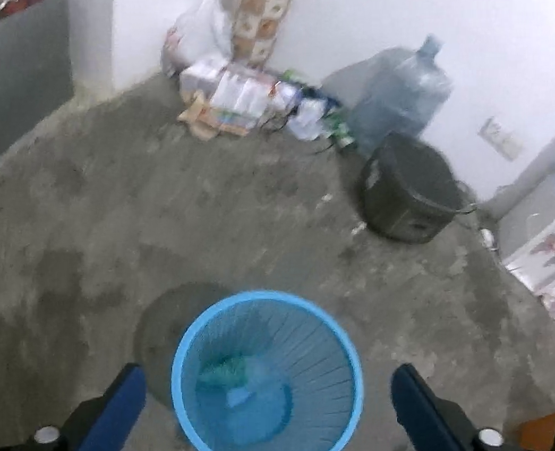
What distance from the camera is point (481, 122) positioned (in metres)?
1.010

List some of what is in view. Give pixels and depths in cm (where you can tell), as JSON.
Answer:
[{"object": "large water bottle", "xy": [402, 94]}, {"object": "concrete floor", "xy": [211, 222], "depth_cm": 77.0}, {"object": "black box-shaped appliance", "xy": [410, 187], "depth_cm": 74.9}, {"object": "blue mesh basket", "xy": [211, 434]}]

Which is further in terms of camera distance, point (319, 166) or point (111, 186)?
point (319, 166)

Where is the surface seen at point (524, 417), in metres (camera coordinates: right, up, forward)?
(0.807, -0.559, 0.683)

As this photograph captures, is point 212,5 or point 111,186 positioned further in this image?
point 212,5

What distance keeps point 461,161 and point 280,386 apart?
3.627 ft

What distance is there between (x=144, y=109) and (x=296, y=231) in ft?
2.108

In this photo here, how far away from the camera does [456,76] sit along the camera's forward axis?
953 mm

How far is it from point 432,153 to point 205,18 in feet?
2.892

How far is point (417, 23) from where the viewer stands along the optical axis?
0.895 m

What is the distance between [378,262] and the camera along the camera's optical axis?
0.842 metres

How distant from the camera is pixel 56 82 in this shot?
0.810 metres

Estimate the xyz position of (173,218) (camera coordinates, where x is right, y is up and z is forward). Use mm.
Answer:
(-243, 21, 750)

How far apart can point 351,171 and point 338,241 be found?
299 millimetres

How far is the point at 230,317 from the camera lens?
0.449 meters

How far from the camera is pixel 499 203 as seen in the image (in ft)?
3.835

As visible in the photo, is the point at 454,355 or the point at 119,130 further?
the point at 119,130

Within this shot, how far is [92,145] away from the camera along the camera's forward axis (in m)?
0.825
